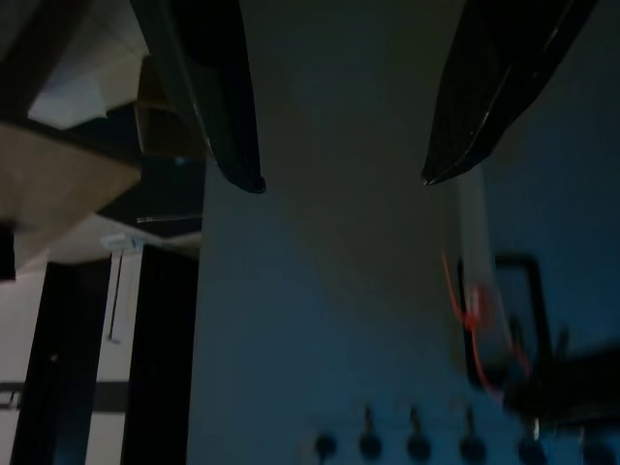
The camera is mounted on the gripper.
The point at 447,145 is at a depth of 0.10 m.
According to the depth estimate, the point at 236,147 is 0.08 m from the camera.
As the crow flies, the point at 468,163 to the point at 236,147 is 0.05 m.
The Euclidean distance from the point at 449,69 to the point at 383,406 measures 0.42 m.
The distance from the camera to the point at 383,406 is 0.44 m.
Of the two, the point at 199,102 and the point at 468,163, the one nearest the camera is the point at 199,102.
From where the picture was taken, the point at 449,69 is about 0.09 m away.
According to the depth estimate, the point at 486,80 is 0.07 m from the camera.
